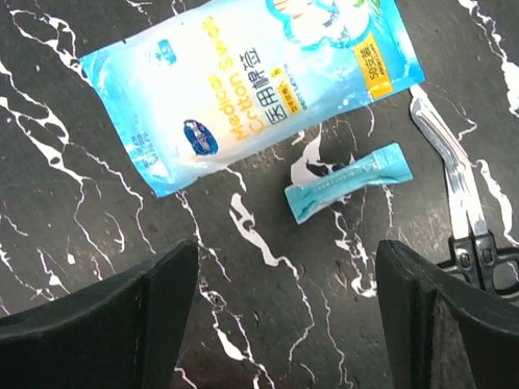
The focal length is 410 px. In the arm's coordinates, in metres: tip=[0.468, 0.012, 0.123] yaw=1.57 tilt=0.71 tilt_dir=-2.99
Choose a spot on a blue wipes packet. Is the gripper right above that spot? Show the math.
Blue wipes packet: at (303, 45)
Spot straight below the gripper: (310, 200)
Error right in the image ~ -0.003 m
Error up in the image ~ 0.086 m
Image right, in the arm's axes = (cos(yaw), sin(yaw)) = (cos(1.57), sin(1.57)) = (0.001, 1.000)
Image up, in the arm's axes = (-sin(yaw), cos(yaw)) = (-1.000, 0.001)
Move = error right * image right + error up * image up = -0.003 * (0.001, 1.000) + 0.086 * (-1.000, 0.001) = (-0.086, -0.003) m
Goal = tip + move = (0.468, 0.012) + (-0.086, -0.003) = (0.382, 0.009) m
Distance to move = sqrt((-0.086)**2 + (-0.003)**2) = 0.086 m
Lined up (within 0.02 m)? 0.086 >= 0.02, so no
